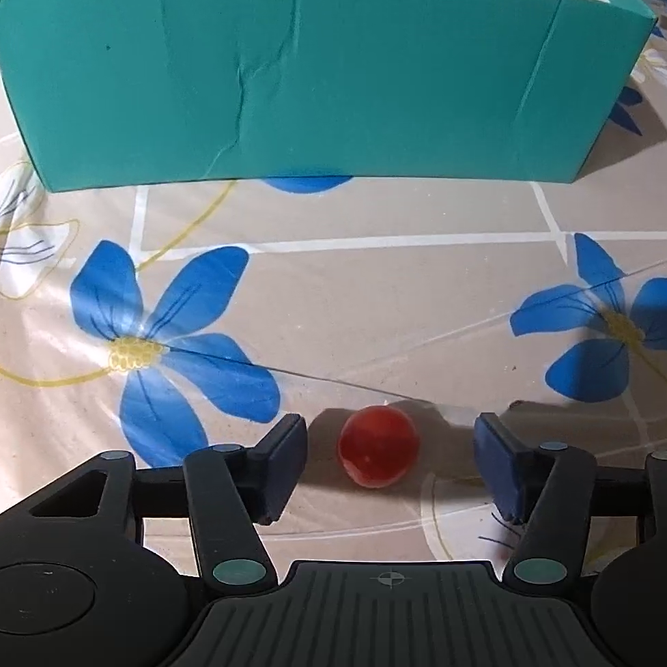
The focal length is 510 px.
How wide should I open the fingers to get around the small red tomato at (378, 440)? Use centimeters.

Probably around 2.6 cm.

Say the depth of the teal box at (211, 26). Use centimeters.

Its depth is about 16.0 cm.

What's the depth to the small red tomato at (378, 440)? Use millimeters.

The depth is 158 mm.

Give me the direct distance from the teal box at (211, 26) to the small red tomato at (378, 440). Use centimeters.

Close to 15.7 cm.

